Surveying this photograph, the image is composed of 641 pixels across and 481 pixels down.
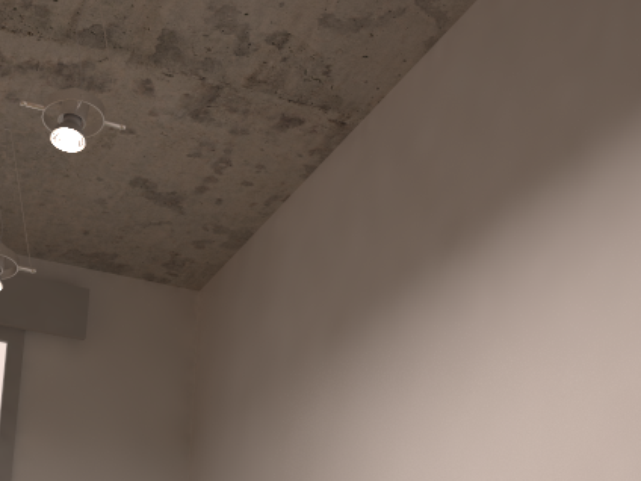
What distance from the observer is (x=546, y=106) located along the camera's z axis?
2.81m

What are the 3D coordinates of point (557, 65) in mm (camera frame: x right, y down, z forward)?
(471, -340, 2812)

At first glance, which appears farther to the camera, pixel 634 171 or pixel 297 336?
pixel 297 336

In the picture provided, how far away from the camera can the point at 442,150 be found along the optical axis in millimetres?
3200

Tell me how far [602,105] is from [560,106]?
15cm

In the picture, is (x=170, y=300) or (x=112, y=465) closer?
(x=112, y=465)

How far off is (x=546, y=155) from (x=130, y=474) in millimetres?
2103

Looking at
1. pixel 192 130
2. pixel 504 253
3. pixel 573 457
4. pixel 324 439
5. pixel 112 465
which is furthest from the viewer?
pixel 112 465

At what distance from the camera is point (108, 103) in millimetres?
3619

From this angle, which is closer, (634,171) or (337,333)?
(634,171)

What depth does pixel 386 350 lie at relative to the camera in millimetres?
3237

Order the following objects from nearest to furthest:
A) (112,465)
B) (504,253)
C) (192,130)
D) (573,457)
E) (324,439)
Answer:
(573,457) < (504,253) < (324,439) < (192,130) < (112,465)

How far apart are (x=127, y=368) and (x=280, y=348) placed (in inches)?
31.7

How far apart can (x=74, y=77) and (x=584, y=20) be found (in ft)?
4.49

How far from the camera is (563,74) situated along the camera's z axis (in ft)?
9.12

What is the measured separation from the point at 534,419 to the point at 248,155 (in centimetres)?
153

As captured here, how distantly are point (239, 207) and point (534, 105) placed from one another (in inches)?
57.5

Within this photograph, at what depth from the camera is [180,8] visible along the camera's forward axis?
3.25 m

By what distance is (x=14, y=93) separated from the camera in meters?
3.58

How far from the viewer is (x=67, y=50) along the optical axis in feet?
11.2

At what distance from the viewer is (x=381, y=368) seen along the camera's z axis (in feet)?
10.6

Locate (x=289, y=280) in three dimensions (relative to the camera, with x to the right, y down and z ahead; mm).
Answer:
(-90, 117, 3925)

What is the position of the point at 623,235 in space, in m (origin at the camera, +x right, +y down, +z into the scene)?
(0.54, 0.00, 2.46)
